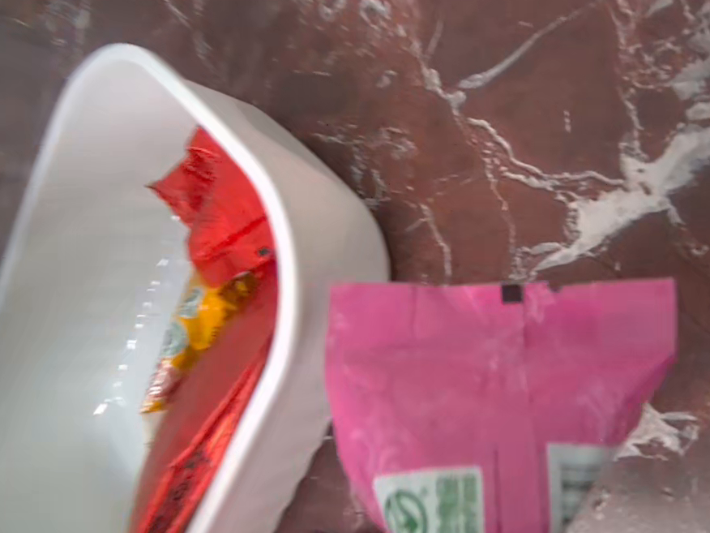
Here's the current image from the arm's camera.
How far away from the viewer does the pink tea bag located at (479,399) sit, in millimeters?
76
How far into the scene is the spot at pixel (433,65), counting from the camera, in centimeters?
21.3
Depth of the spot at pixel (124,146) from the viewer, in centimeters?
28.2
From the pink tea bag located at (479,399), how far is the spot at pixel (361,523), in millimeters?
187
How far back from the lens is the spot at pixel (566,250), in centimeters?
17.8
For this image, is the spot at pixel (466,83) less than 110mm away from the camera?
No
